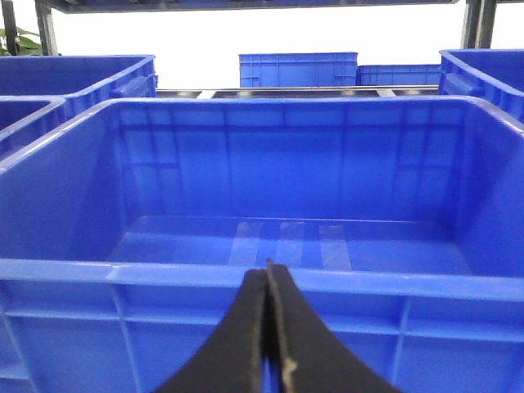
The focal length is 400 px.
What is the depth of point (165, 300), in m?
0.200
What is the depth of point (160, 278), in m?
0.188
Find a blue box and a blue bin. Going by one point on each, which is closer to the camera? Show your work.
Blue box: at (277, 70), depth ≈ 148.3 cm
Blue bin: at (139, 210), depth ≈ 53.9 cm
Depths: 53.9 < 148.3
Answer: blue bin
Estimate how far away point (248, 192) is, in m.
0.518
